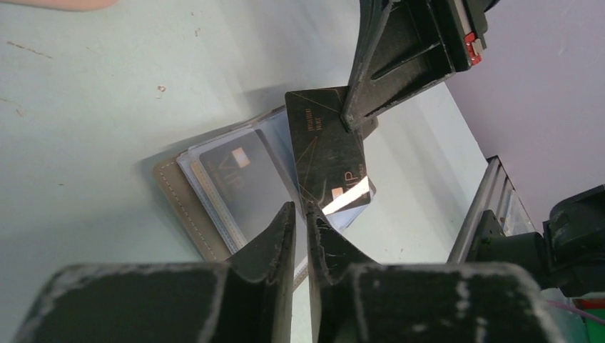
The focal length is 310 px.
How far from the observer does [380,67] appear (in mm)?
206

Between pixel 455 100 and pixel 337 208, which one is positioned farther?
pixel 455 100

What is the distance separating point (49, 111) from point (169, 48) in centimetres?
7.9

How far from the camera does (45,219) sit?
0.402 feet

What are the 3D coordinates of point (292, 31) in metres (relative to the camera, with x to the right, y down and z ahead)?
(-0.011, -0.133, 0.288)

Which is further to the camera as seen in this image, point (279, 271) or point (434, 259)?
point (434, 259)

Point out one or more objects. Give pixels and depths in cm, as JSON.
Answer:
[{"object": "held card", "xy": [324, 147], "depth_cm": 20.7}, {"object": "wallet", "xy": [235, 178], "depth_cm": 17.5}]

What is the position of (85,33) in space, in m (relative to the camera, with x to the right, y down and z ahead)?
(-0.115, -0.073, 0.159)

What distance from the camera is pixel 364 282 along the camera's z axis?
1.27 inches

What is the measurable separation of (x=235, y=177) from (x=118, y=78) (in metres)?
0.081

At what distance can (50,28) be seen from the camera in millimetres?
148

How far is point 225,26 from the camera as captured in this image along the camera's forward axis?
0.230 meters

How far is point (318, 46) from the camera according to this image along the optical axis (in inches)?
12.24

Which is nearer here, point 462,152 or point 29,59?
point 29,59

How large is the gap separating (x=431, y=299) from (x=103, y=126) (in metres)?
0.166

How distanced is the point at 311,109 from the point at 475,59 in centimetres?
11.1

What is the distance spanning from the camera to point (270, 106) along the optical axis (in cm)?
23.3

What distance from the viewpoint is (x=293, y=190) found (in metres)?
0.202
